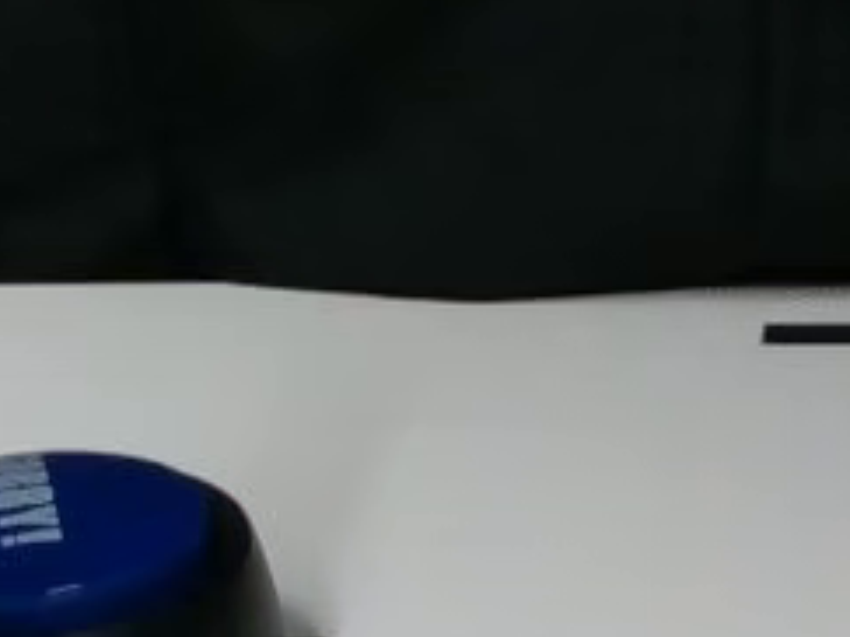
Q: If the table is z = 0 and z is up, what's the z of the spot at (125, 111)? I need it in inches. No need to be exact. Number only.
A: 2
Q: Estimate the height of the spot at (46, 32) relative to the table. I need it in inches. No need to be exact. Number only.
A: 3
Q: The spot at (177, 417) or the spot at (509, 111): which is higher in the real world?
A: spot at (509, 111)
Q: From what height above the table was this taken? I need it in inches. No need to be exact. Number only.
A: 7
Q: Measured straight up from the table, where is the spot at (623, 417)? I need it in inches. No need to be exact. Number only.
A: 0
